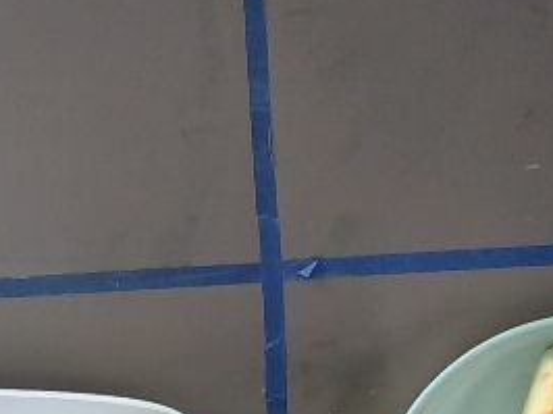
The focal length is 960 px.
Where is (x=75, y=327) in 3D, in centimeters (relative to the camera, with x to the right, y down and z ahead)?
(-9.7, 5.8, 45.9)

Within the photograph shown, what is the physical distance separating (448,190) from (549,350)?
0.293 feet

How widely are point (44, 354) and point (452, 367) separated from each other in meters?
0.194

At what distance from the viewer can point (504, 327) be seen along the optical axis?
1.518 feet

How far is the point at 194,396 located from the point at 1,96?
6.65 inches

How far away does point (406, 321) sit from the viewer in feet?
1.515

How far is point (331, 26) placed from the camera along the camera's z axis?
1.506ft

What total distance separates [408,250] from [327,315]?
49 millimetres

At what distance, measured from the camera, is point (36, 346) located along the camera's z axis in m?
0.459

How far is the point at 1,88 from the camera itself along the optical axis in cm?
45.7

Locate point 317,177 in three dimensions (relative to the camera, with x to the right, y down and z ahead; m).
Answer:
(0.019, -0.013, 0.460)

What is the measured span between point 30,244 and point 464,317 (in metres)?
0.212

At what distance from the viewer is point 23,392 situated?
17.73 inches

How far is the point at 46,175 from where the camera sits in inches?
18.02

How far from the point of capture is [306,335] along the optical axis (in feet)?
1.514

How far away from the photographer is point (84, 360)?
459 mm

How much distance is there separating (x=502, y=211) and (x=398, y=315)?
0.070 m

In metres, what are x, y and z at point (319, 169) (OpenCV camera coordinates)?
(0.020, -0.017, 0.460)
